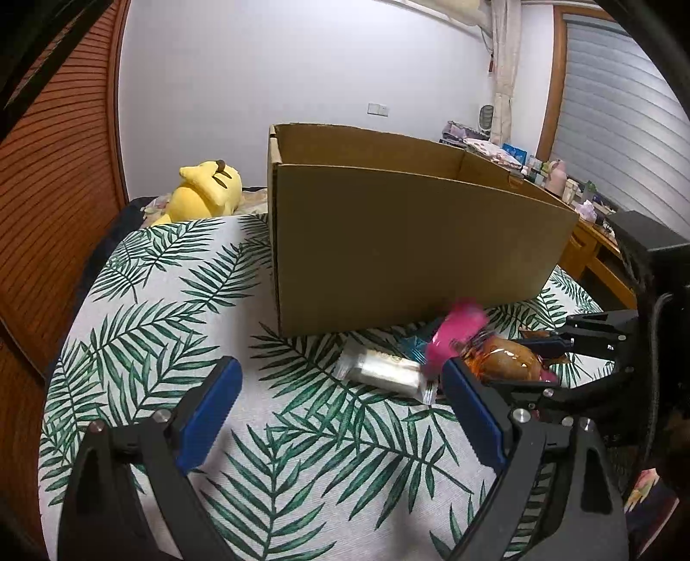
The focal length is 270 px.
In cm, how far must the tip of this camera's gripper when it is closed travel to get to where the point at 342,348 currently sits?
5.6

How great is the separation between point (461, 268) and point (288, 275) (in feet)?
0.410

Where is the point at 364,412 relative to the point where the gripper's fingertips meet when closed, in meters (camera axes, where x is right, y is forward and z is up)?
(0.013, 0.017, -0.042)

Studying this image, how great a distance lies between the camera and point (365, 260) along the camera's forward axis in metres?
0.155

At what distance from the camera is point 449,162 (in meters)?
0.364

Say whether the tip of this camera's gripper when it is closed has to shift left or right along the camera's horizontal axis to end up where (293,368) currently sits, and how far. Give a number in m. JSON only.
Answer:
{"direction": "left", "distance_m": 0.032}

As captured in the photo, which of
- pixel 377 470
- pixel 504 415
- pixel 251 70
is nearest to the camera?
pixel 504 415

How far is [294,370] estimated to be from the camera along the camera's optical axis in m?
0.166

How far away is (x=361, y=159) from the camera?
0.333 m

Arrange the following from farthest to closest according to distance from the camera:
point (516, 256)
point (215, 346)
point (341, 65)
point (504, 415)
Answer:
point (341, 65) → point (516, 256) → point (215, 346) → point (504, 415)

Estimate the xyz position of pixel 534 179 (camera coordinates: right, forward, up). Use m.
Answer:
(1.286, 1.336, 0.724)

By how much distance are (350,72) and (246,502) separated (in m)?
2.086

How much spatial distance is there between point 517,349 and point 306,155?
0.316m

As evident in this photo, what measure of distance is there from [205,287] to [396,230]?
0.171m

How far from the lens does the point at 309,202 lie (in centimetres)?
12.2

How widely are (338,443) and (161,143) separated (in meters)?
2.065

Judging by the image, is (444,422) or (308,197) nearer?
(308,197)

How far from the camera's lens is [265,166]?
5.652ft

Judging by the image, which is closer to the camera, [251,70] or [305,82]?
[251,70]

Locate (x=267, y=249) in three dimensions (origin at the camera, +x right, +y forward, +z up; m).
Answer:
(-0.081, 0.274, 0.040)

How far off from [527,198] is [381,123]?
1976 mm

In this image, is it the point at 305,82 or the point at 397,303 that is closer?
the point at 397,303

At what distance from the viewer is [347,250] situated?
0.147m

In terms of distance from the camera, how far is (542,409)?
10.8 centimetres

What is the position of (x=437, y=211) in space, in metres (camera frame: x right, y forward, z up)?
(0.055, 0.143, 0.044)

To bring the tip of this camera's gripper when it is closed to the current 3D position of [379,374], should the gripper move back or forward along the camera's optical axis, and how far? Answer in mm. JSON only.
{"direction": "forward", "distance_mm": 26}

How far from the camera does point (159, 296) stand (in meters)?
0.196
